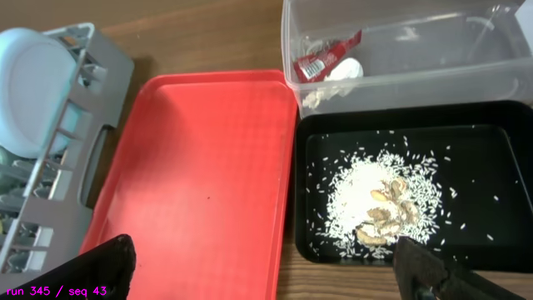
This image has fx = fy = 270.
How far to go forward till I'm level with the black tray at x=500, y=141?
about 232 millimetres
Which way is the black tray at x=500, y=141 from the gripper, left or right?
right
